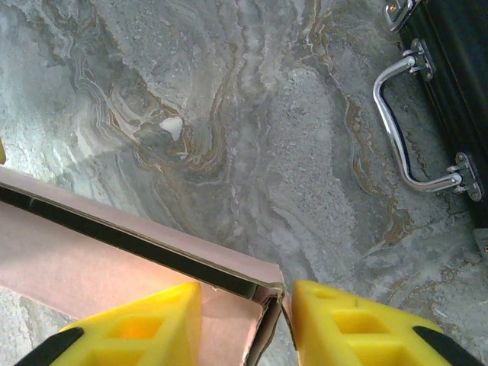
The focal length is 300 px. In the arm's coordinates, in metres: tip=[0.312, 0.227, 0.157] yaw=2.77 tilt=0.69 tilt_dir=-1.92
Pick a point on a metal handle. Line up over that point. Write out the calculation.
Metal handle: at (393, 130)
Spot straight below the gripper: (248, 296)
Offset right in the picture ≈ 0.115 m
Offset up in the picture ≈ 0.106 m
Picture right, in the arm's axes = (cos(yaw), sin(yaw)) = (cos(2.77), sin(2.77)) = (-0.932, 0.363)
Picture up, in the arm's axes = (-sin(yaw), cos(yaw)) = (-0.363, -0.932)
Move = offset right × picture right + offset up × picture up = 0.115 × (-0.932, 0.363) + 0.106 × (-0.363, -0.932) = (-0.146, -0.057) m
Target = tip + move = (0.312, 0.227) + (-0.146, -0.057) = (0.166, 0.170) m
Length of the move = √((-0.146)² + (-0.057)²) = 0.157 m
Lined up to begin with (within 0.02 m)? 0.157 ≥ 0.02, so no
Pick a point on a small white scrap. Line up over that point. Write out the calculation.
Small white scrap: at (171, 126)
Spot straight below the gripper: (248, 296)
Offset right in the picture ≈ -0.066 m
Offset up in the picture ≈ 0.122 m
Picture right, in the arm's axes = (cos(yaw), sin(yaw)) = (cos(2.77), sin(2.77)) = (-0.932, 0.363)
Picture up, in the arm's axes = (-sin(yaw), cos(yaw)) = (-0.363, -0.932)
Move = offset right × picture right + offset up × picture up = -0.066 × (-0.932, 0.363) + 0.122 × (-0.363, -0.932) = (0.017, -0.138) m
Target = tip + move = (0.312, 0.227) + (0.017, -0.138) = (0.329, 0.089) m
Length of the move = √(0.017² + (-0.138)²) = 0.139 m
Lined up to begin with (within 0.02 m)? 0.139 ≥ 0.02, so no
